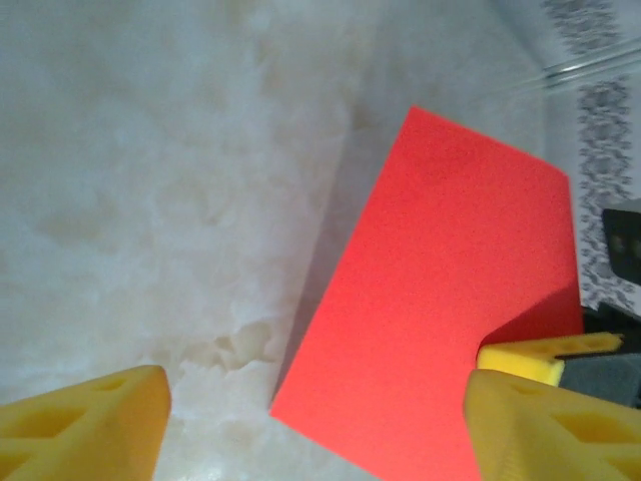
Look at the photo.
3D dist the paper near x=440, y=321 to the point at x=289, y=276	4.0 inches
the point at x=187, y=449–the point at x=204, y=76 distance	8.1 inches
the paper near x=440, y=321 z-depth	8.1 inches
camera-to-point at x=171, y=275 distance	8.1 inches
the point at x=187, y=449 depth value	8.2 inches
